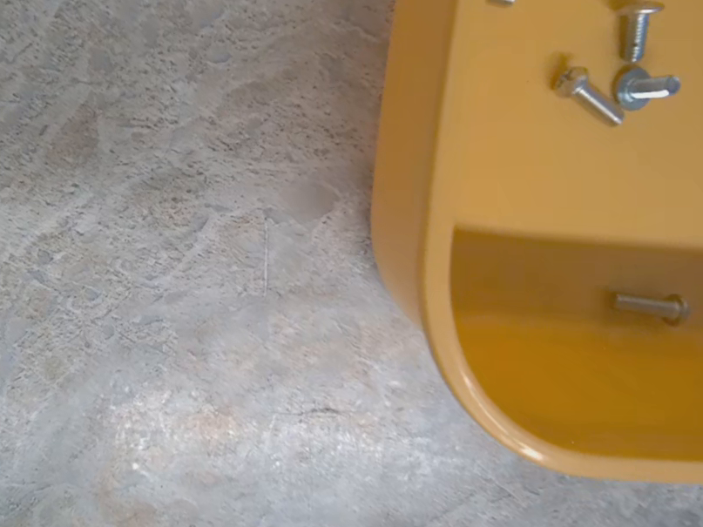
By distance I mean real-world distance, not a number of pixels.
Q: distance between the point at 326,241 and the point at 368,327? Tell me briefly.
Answer: Looks like 3.1 centimeters.
Q: distance between the point at 425,394 and the point at 203,284? Tell me briefly.
Answer: Looks like 8.5 centimeters.
Q: distance between the point at 526,222 and the point at 374,456? Tell me briefly.
Answer: Looks like 8.9 centimeters.
What's the z-distance of the point at 526,222 from the camera? Tell me briefly.
Answer: Around 20.9 centimeters.
Report the depth value at the point at 326,241. Tell me briefly.
Answer: 19.1 centimeters.
